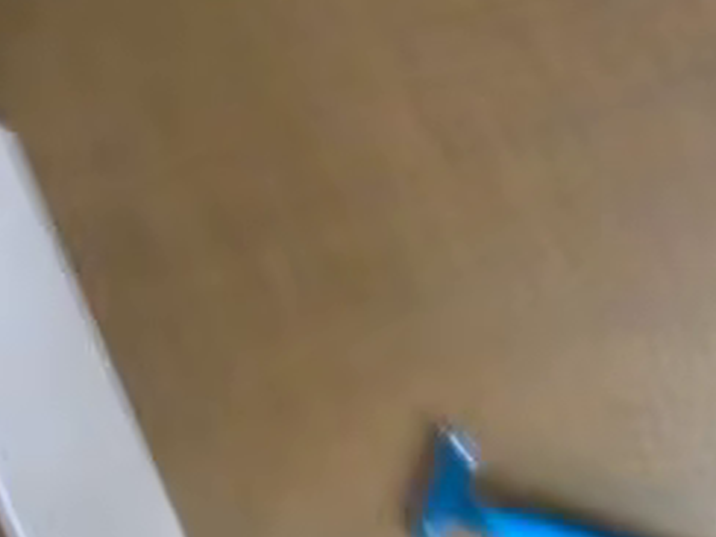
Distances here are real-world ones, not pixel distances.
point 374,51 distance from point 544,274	9 cm
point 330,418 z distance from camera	33 cm
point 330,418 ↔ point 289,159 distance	9 cm
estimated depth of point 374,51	31 cm
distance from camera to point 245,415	33 cm
